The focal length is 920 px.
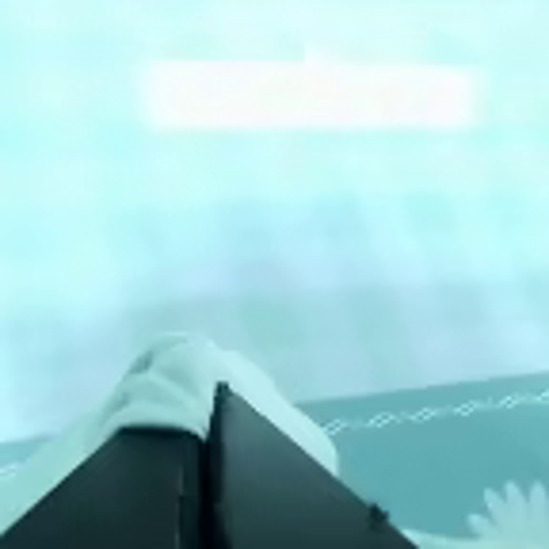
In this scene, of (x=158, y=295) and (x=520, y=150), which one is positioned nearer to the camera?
(x=158, y=295)

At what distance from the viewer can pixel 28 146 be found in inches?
24.08

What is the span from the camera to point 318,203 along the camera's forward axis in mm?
675

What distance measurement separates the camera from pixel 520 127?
31.02 inches

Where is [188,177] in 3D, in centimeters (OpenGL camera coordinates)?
(-6.1, 6.9, -64.8)

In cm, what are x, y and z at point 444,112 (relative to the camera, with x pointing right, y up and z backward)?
(13.9, 13.4, -76.5)

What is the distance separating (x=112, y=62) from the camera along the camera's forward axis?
0.668m

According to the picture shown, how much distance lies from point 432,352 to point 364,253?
86 millimetres

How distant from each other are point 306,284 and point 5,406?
224 mm

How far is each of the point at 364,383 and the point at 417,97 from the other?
10.54 inches

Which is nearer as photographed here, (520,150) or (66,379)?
(66,379)

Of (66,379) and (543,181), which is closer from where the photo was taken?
(66,379)

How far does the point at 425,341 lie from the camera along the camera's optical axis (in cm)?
65.3

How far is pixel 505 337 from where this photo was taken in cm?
67.9

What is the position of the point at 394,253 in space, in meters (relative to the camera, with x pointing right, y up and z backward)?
(0.088, 0.015, -0.679)

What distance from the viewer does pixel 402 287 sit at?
26.27 inches

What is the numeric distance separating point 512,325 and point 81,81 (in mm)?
361

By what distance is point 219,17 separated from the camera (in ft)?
2.381

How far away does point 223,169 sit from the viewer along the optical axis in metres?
0.661

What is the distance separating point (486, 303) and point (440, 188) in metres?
0.099

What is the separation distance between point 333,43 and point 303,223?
0.597 feet
